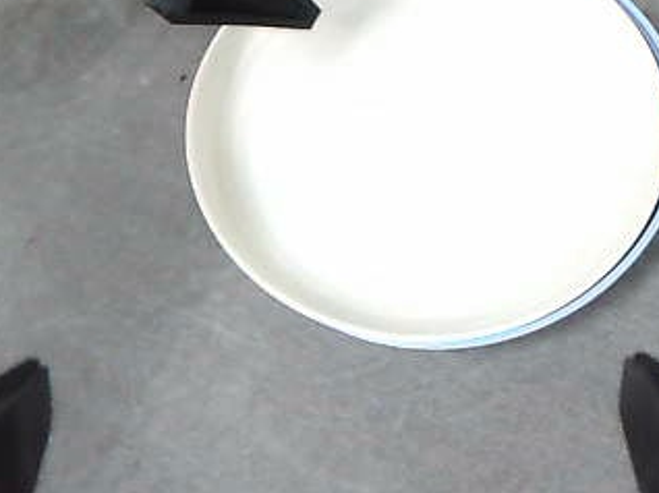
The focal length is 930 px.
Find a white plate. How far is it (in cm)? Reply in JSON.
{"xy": [436, 166], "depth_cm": 41.6}
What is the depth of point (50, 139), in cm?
47.7
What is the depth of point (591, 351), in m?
0.37
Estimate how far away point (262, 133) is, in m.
0.44
